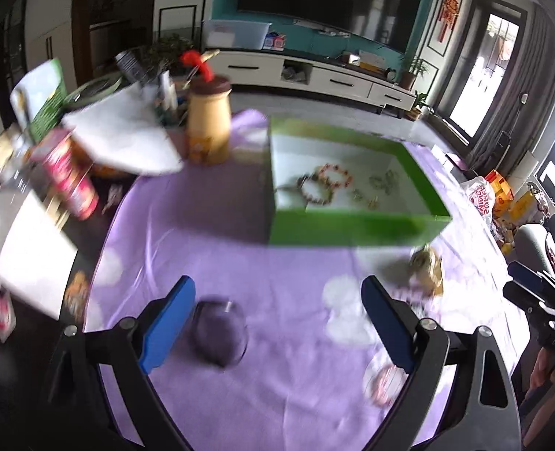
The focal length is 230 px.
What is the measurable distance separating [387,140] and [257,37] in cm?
151.1

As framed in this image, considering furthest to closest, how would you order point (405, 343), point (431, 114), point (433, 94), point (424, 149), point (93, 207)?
point (431, 114), point (433, 94), point (424, 149), point (93, 207), point (405, 343)

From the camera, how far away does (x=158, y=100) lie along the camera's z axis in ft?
0.959

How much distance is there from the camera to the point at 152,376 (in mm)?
158

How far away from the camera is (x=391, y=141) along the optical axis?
383mm

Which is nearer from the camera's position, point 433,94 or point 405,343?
point 405,343

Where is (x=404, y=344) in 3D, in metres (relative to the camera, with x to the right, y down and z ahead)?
(0.047, 0.045, 0.066)

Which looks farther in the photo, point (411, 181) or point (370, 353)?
point (411, 181)

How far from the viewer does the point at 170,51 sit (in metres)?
1.188

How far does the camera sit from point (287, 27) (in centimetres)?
135.7

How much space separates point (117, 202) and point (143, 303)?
0.555ft

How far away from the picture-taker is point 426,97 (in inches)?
77.93

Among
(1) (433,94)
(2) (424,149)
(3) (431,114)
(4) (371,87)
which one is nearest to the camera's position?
(2) (424,149)

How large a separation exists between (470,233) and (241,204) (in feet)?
1.638

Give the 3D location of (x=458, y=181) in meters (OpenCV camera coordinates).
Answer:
(1.594, -0.360, 1.473)

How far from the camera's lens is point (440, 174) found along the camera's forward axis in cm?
50.1

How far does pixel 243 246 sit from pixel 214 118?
18.7 cm

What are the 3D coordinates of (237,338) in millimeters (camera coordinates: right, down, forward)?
(-39, 112, 200)

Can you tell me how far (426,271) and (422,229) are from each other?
0.199 feet

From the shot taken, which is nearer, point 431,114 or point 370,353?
point 370,353

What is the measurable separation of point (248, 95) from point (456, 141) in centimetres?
239.9

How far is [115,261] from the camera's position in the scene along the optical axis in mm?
219

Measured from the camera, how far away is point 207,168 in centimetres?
34.3
